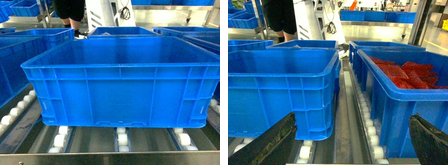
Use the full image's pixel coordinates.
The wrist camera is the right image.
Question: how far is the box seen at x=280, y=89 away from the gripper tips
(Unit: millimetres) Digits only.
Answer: 212

